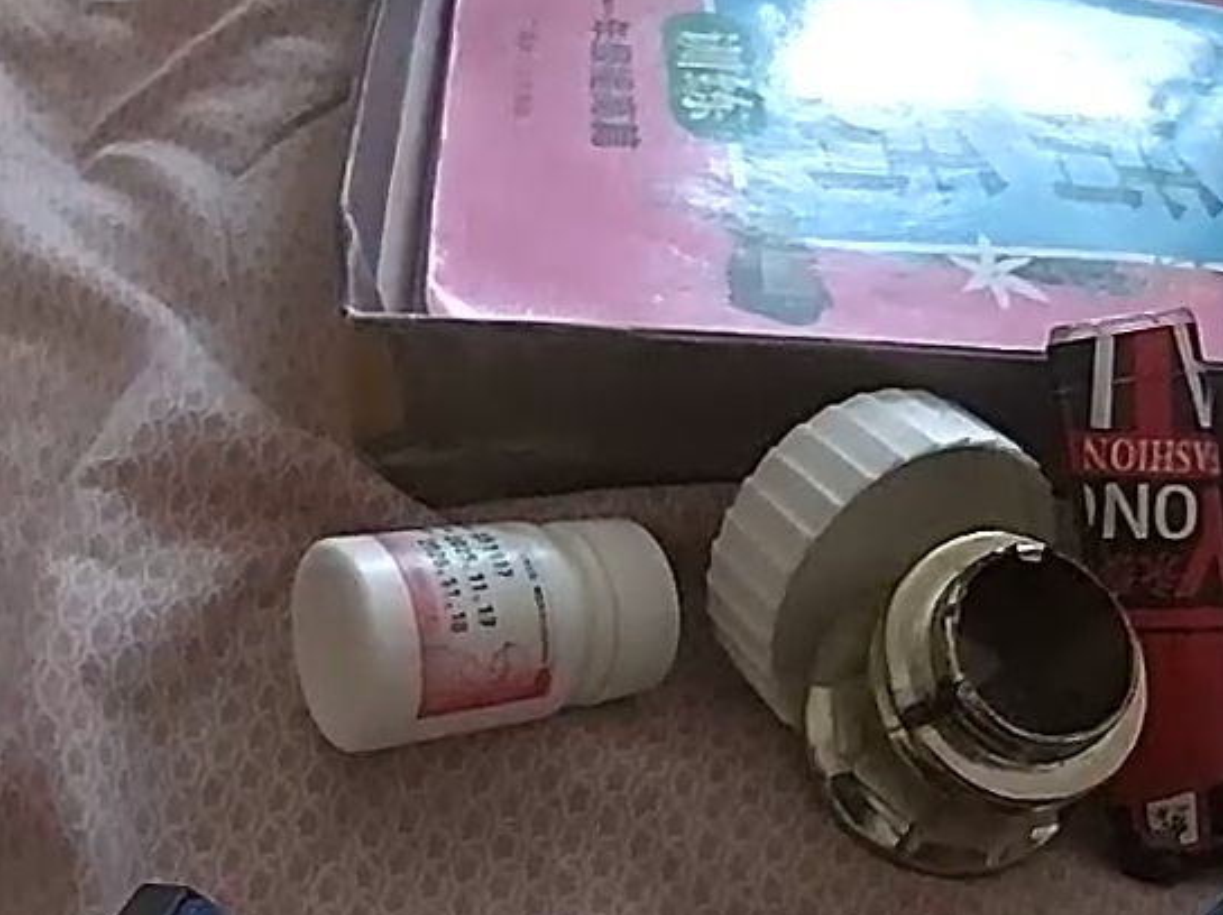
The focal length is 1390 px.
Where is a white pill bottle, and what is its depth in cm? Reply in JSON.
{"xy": [483, 631], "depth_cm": 16.9}
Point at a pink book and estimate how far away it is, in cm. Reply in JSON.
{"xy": [977, 115], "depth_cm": 28.8}
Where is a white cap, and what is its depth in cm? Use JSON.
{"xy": [833, 516], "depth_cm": 17.7}
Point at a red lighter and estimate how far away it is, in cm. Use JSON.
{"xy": [1168, 608], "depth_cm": 18.6}
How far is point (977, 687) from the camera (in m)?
0.164
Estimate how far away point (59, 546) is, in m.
0.188
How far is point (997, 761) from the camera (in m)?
0.166
